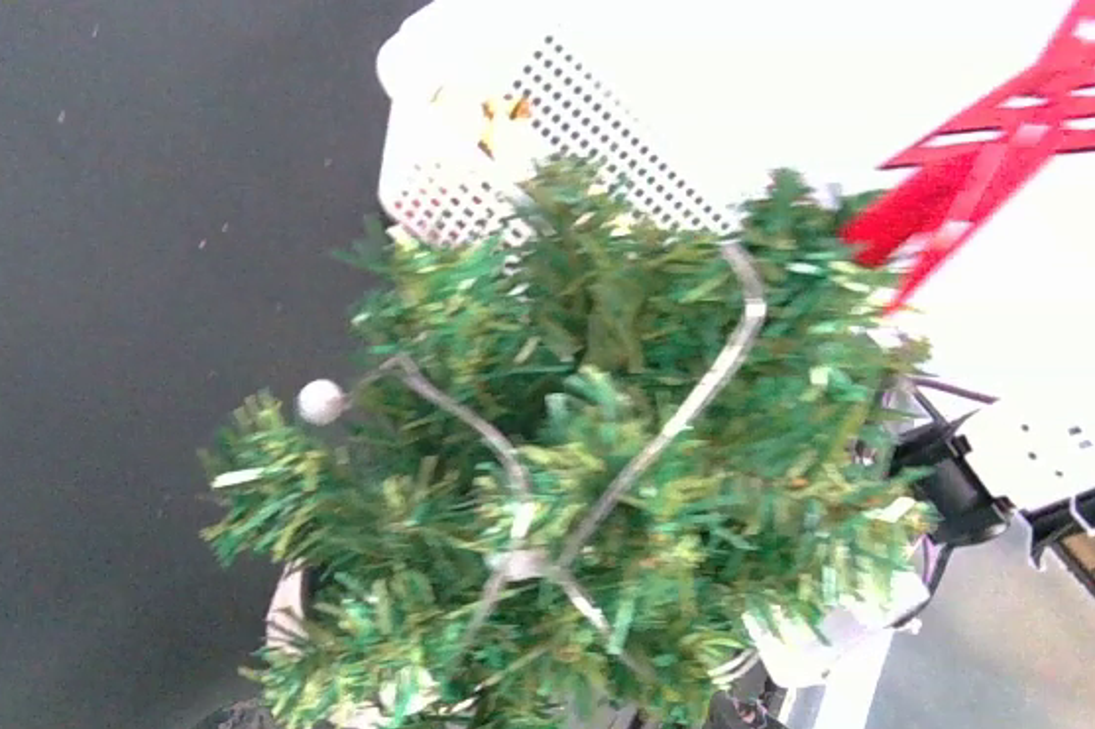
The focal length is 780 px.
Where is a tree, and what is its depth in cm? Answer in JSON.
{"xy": [482, 604], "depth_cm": 17.4}
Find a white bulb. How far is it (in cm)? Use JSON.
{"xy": [321, 401], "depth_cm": 27.6}
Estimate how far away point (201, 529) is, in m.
0.372
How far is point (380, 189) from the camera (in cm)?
53.1
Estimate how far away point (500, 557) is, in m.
0.170
